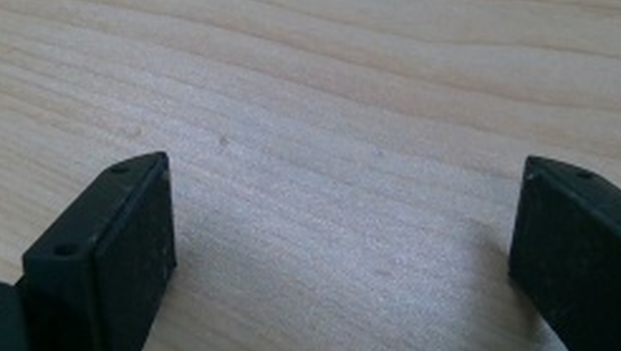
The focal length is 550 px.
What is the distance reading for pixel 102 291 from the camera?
62mm

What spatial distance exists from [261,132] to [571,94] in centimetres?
7.1

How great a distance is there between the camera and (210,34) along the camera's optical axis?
13.2cm

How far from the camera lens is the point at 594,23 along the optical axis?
0.444 feet

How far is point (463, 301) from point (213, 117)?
2.53 inches

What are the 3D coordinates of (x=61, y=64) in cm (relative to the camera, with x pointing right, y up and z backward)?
(-5.8, 2.6, -12.7)

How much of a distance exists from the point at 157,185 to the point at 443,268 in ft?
0.183

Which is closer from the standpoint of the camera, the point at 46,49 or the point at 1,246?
the point at 1,246

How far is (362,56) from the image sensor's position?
0.424 ft

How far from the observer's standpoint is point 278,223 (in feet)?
0.358

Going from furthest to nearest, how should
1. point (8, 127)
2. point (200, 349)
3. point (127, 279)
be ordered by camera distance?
point (8, 127) > point (200, 349) > point (127, 279)

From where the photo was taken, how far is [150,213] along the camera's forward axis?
0.079m

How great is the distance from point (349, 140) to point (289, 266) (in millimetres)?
31

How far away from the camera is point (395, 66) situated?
0.420 feet

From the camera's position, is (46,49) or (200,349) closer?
(200,349)

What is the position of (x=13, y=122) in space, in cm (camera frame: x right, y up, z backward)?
(-6.5, 1.2, -11.9)

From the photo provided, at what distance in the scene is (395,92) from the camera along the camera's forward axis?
12.5 centimetres

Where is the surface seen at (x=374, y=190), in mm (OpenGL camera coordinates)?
(13, -3, -113)

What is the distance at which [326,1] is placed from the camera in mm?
137

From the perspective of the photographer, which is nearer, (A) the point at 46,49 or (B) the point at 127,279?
(B) the point at 127,279

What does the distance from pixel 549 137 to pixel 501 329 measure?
4.4cm

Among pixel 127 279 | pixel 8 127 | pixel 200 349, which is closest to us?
pixel 127 279

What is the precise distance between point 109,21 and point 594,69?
11.6cm
